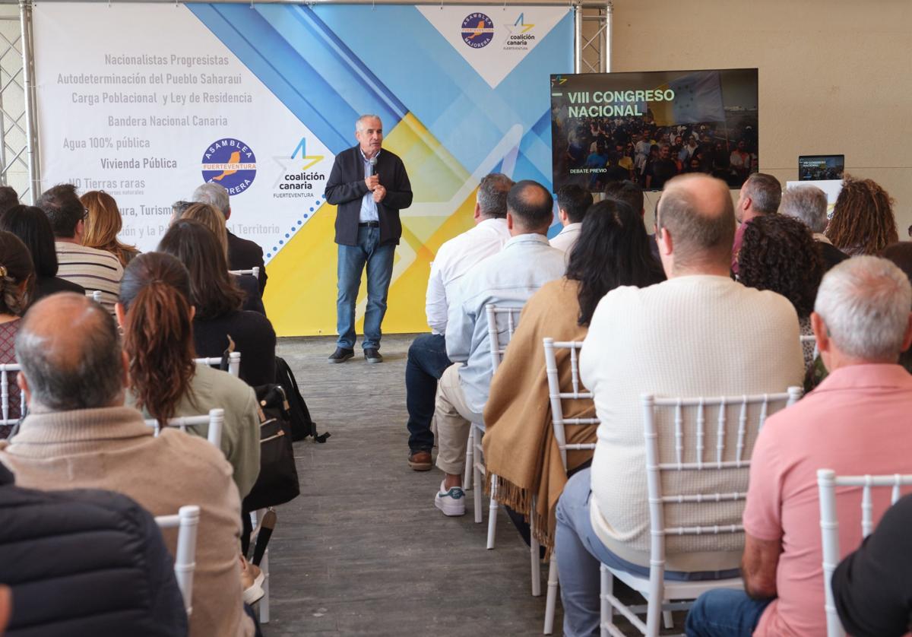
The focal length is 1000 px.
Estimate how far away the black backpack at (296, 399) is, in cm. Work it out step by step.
Opposite edges: (275, 357), (325, 442)
True size ≈ 42.1 cm
Size in the image = √((325 − 275)² + (442 − 357)²) = 99 px
Depth = focal length × true size ÷ size in the image = 1000 × 42.1 ÷ 99 = 425.3 cm
